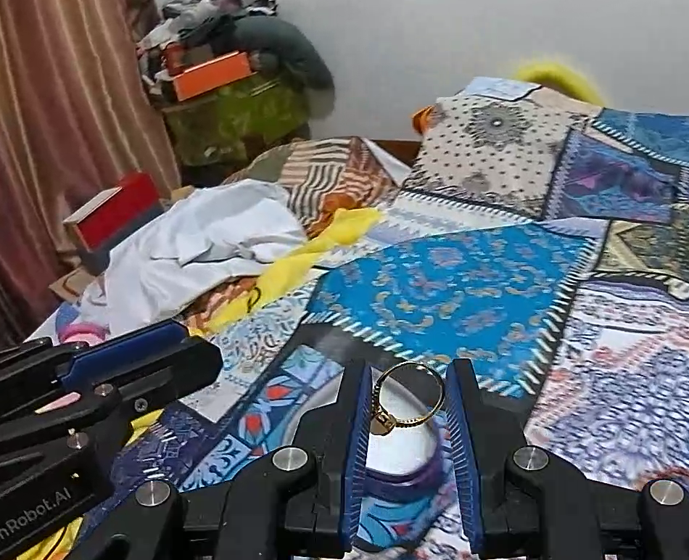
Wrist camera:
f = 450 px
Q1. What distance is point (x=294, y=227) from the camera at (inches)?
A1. 36.5 inches

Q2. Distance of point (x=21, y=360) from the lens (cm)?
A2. 15.5 centimetres

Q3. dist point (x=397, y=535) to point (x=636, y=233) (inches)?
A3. 16.1 inches

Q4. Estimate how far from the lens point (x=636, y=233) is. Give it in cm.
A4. 42.4 centimetres

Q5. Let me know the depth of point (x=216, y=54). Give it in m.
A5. 1.430 metres

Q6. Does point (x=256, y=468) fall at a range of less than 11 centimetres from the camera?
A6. yes

